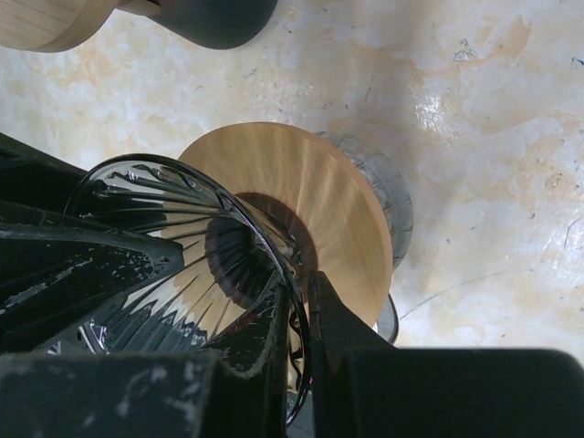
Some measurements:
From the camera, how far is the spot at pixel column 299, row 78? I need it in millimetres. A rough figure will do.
roughly 266 mm
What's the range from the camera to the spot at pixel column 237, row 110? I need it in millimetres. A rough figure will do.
roughly 293 mm
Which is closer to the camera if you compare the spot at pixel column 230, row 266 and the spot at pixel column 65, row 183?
the spot at pixel column 65, row 183
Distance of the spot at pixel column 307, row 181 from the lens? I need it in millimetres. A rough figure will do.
roughly 164 mm
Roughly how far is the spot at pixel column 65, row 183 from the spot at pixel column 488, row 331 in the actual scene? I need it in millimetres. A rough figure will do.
roughly 253 mm
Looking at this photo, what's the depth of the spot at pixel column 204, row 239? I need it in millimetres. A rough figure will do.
roughly 175 mm
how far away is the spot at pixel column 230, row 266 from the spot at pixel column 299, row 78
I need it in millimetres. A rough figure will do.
roughly 147 mm
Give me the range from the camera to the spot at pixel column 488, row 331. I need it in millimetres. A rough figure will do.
roughly 252 mm
